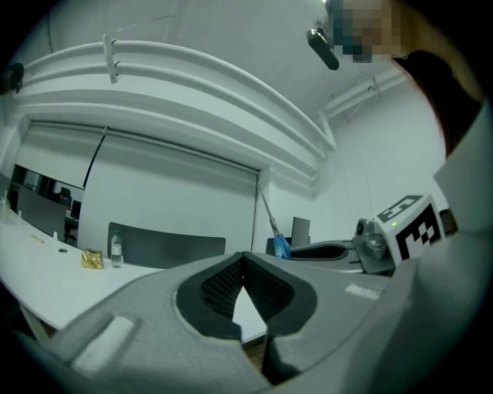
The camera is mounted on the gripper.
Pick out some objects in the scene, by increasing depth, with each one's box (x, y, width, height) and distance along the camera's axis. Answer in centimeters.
dark gray desk divider: [107, 222, 119, 47]; 57.8 cm
dark gray desk divider: [266, 236, 44, 20]; 106.5 cm
dark gray desk divider: [290, 217, 20, 31]; 110.4 cm

